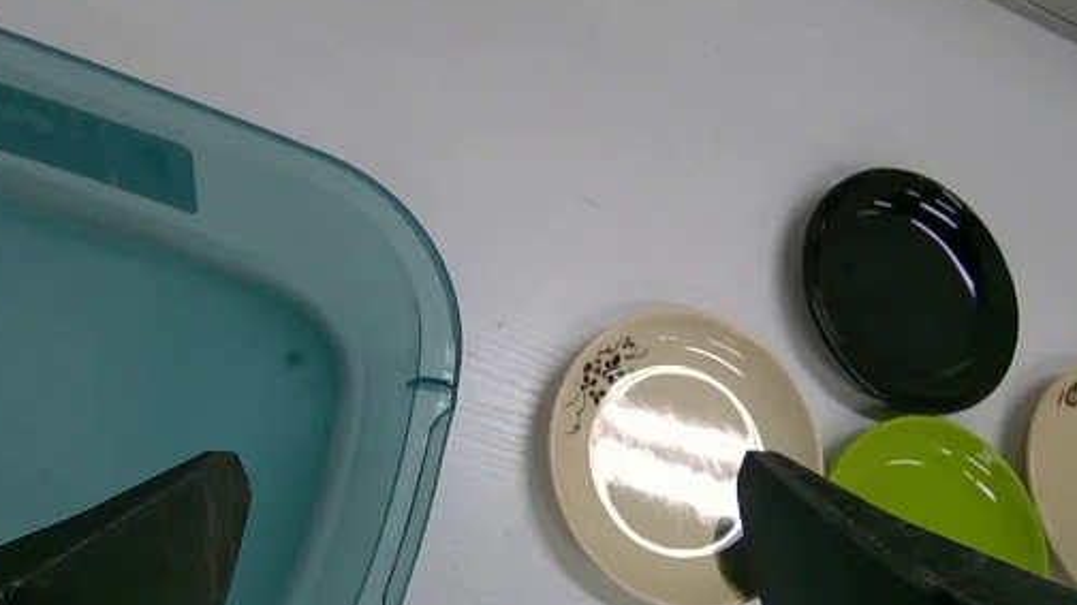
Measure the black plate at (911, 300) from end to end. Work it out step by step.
True size ≈ 14.8 cm
Edge pixels: (838, 184), (981, 398)
Apparent size = √((981 - 838)² + (398 - 184)²) = 257 px
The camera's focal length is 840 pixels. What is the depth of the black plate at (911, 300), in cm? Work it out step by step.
Depth = focal length · true size / apparent size = 840 · 14.8 / 257 = 48.4 cm
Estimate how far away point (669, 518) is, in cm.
41.8
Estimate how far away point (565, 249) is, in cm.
43.9
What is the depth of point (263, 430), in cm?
37.3
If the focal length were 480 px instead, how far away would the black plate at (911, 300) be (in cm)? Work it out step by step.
Depth = focal length · true size / apparent size = 480 · 14.8 / 257 = 27.6 cm
